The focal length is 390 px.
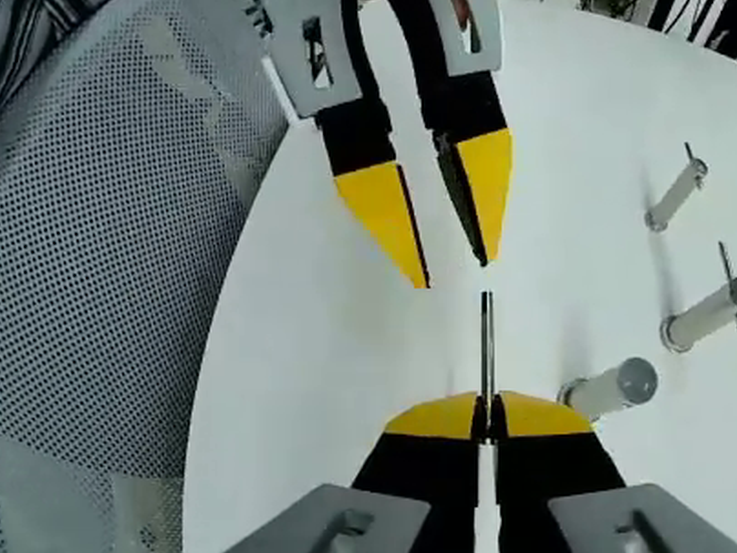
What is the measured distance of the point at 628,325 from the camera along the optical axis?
184 millimetres

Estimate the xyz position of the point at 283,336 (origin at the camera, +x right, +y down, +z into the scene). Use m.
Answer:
(-0.048, 0.034, 0.210)

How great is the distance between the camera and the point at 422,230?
0.229m

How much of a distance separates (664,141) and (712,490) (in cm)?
27.9

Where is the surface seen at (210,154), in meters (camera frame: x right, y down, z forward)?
(-0.115, -0.079, 0.247)

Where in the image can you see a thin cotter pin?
(486,342)

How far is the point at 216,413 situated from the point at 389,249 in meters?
0.145

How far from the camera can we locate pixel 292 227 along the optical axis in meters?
0.241

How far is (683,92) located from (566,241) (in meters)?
0.267

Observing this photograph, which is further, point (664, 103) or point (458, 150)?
point (664, 103)

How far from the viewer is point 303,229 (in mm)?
239

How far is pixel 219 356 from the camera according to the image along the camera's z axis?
209 mm

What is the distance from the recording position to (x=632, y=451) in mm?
155

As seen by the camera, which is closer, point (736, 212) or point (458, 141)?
point (458, 141)

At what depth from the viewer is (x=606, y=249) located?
20.7cm

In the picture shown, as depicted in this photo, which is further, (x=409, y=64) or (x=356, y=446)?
(x=409, y=64)

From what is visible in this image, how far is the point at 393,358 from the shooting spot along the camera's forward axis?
0.649 feet

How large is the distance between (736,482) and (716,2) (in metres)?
2.127
